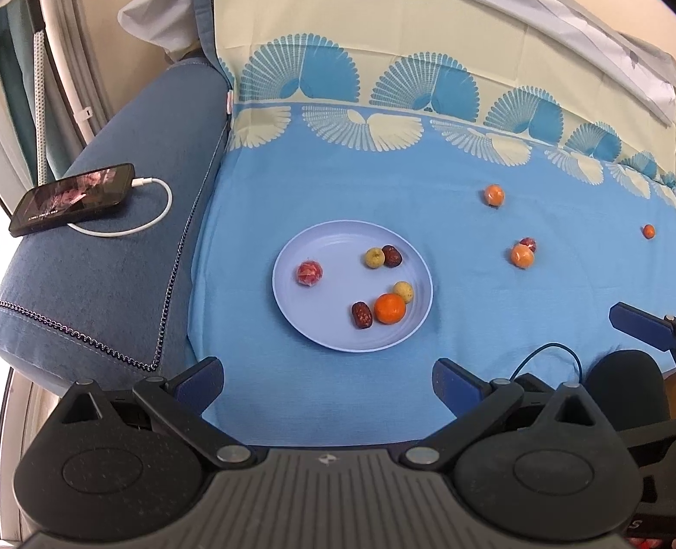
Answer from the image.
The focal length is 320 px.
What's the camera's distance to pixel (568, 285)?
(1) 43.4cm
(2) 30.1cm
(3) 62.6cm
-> 1
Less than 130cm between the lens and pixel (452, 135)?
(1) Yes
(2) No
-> 1
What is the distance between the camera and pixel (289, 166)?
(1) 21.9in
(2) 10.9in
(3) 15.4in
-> 1
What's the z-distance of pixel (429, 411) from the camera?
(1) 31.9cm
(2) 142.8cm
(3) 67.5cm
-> 1
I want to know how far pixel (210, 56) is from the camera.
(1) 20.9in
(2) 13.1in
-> 1
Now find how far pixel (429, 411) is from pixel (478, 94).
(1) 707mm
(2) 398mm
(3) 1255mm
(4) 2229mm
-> 1
